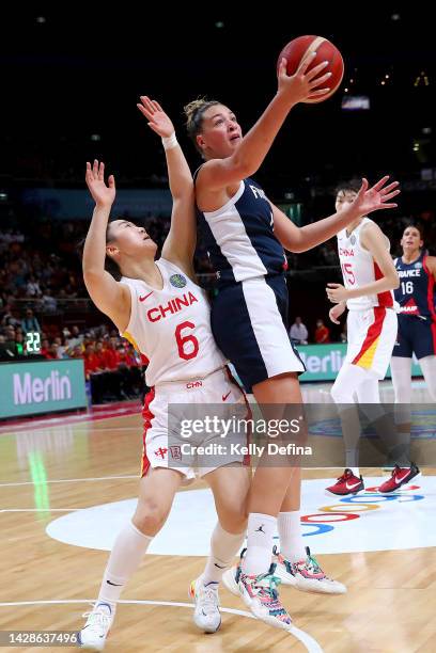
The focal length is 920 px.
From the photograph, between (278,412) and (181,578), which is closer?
(278,412)

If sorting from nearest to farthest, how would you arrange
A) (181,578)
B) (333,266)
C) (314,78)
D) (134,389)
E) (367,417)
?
(314,78)
(181,578)
(367,417)
(134,389)
(333,266)

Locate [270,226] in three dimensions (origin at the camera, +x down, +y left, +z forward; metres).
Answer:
(-0.42, -0.22, 3.86)

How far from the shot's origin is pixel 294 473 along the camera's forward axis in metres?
3.90

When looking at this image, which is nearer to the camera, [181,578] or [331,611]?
[331,611]

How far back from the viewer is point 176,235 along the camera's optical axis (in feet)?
12.8

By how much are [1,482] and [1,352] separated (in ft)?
20.7

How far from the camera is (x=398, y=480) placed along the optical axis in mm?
6473

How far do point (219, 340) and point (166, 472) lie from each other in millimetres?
584

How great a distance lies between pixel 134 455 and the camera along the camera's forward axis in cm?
944

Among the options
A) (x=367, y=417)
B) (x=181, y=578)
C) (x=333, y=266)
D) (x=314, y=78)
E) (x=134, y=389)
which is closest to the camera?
(x=314, y=78)

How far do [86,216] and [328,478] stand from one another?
18729 millimetres

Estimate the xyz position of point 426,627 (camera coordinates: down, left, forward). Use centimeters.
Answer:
(111, -77, 340)

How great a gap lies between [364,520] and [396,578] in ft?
4.62

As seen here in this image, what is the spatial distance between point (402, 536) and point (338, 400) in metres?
1.38

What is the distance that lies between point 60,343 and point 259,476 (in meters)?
14.6

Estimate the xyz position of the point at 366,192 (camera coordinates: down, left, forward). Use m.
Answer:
(-0.60, -0.66, 4.11)

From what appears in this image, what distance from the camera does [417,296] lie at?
7.60m

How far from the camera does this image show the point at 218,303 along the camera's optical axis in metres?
3.76

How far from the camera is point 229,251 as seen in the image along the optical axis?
3.75 m

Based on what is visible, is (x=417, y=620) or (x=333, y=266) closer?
(x=417, y=620)

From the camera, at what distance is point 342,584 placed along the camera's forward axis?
159 inches

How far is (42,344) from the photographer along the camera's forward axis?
16844 mm
